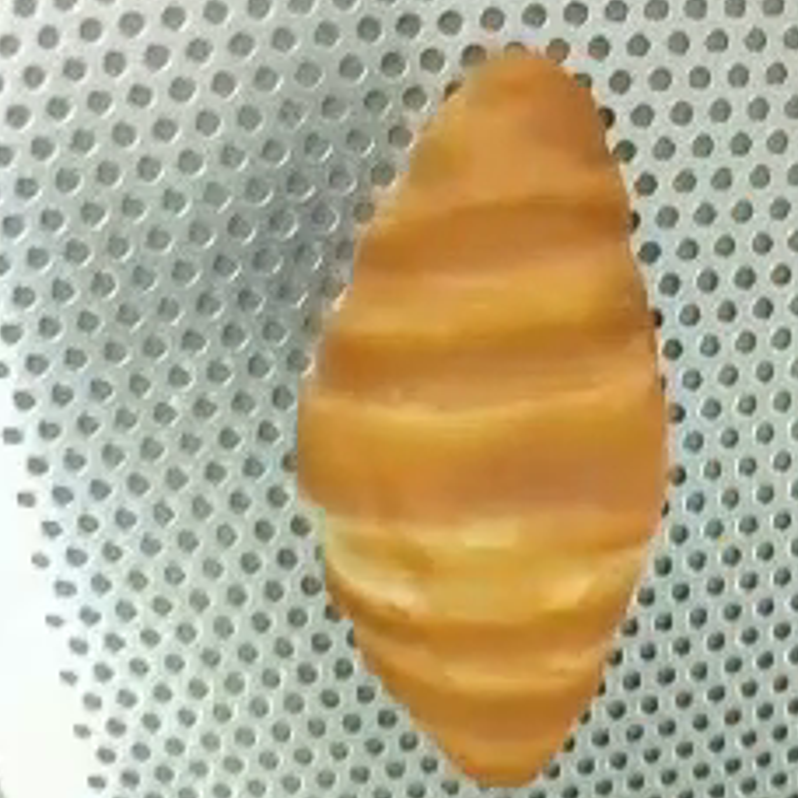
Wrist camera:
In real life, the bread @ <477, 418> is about 12 cm long.
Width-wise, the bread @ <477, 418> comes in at 7 cm.
